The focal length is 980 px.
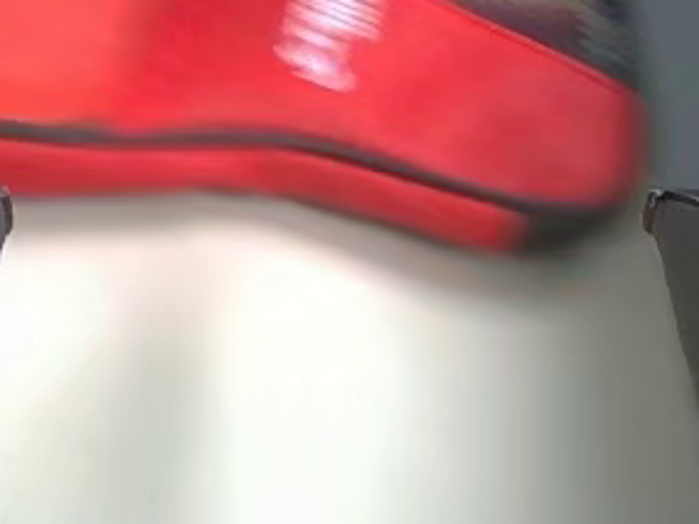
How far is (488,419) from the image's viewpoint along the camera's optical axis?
0.634ft

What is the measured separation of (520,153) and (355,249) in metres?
0.042

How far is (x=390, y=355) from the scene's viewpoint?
19.5 centimetres

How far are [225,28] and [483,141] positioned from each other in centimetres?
6.2

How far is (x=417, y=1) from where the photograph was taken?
0.749 feet

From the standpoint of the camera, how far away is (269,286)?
19.7 centimetres

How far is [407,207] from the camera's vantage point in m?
0.205

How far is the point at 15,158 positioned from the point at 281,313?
0.198 feet

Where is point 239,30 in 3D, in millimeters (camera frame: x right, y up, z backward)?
(-25, 51, -209)

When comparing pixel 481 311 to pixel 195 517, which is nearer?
pixel 195 517

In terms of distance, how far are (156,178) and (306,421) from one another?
57mm

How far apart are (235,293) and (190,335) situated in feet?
0.044

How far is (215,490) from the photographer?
0.556 ft

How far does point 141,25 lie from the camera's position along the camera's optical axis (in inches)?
8.22

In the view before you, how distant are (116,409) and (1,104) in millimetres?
66

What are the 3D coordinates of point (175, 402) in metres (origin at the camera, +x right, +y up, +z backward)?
(-0.032, -0.025, -0.176)

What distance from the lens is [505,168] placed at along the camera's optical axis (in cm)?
21.1

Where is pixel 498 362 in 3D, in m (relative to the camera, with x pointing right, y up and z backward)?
(0.029, -0.020, -0.201)

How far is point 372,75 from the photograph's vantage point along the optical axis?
0.696ft
